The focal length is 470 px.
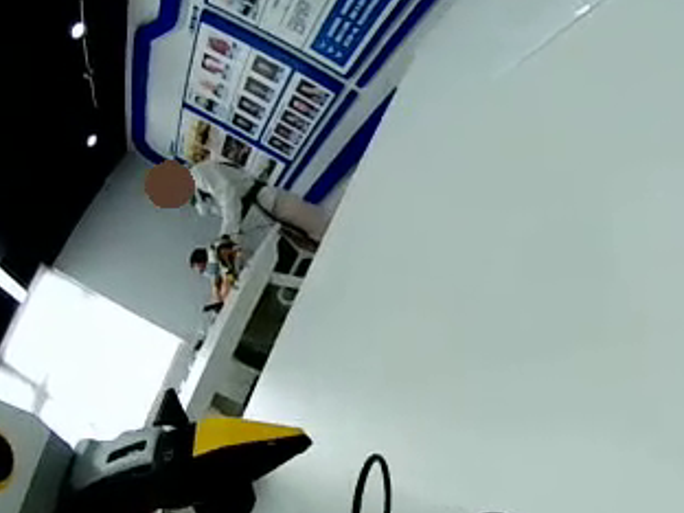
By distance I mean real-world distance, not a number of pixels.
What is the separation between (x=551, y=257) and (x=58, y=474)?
0.829ft

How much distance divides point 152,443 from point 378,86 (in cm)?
273.1

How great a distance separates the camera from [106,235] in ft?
13.143

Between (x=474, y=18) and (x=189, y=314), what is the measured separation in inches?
152.00

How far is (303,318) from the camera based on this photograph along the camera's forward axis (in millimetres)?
603

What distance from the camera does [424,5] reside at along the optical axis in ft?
6.762

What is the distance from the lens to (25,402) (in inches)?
128.44

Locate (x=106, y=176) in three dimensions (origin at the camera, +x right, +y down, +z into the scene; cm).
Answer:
(-234.4, -85.0, 416.7)

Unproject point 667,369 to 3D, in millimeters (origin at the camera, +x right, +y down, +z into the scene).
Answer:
(98, 31, 112)

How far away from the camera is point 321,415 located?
14.05 inches

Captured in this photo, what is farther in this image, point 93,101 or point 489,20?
point 93,101

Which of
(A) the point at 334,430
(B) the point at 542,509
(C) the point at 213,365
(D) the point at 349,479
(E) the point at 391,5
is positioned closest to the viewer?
(B) the point at 542,509

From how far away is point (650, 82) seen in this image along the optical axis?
0.185 meters

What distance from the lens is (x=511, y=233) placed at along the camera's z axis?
0.796 ft

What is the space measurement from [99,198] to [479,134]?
450.1 cm

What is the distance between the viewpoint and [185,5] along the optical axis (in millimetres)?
2488

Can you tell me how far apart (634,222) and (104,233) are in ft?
14.863

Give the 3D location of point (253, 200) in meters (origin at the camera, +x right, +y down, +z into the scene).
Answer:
(-0.439, -0.282, 2.263)

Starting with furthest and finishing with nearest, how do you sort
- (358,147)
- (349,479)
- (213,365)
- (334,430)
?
(358,147)
(213,365)
(334,430)
(349,479)

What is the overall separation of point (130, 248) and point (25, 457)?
4306mm

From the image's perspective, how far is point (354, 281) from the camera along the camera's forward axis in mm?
476

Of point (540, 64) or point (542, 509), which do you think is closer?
point (542, 509)

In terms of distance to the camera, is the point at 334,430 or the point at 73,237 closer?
the point at 334,430
